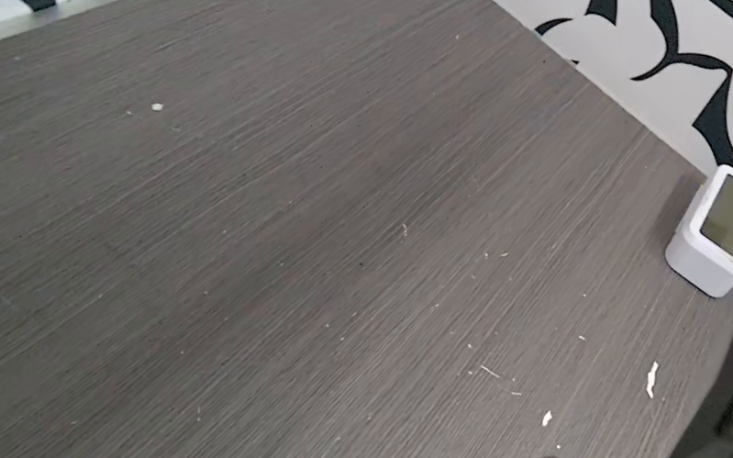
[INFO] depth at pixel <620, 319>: 20.4 inches
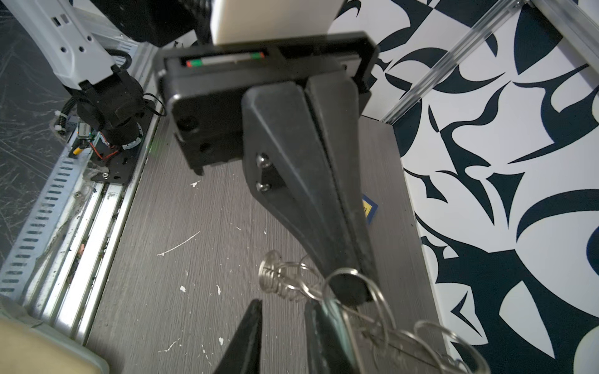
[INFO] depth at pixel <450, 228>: 21.9 inches
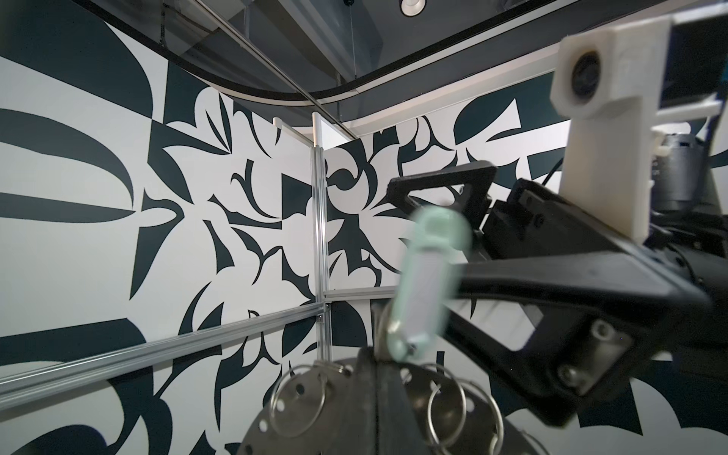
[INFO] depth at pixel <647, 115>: 3.9 inches
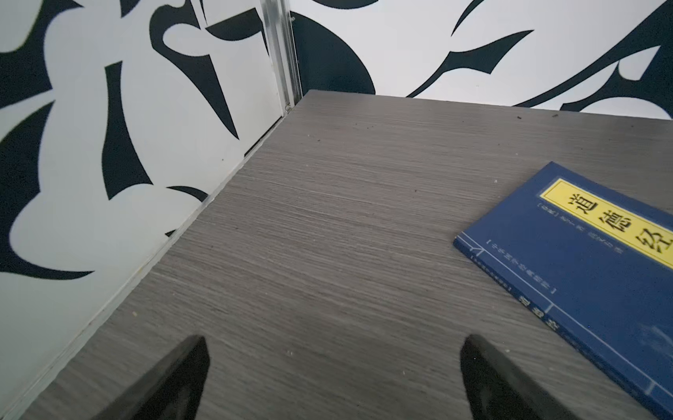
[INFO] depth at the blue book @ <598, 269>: 7.3 inches
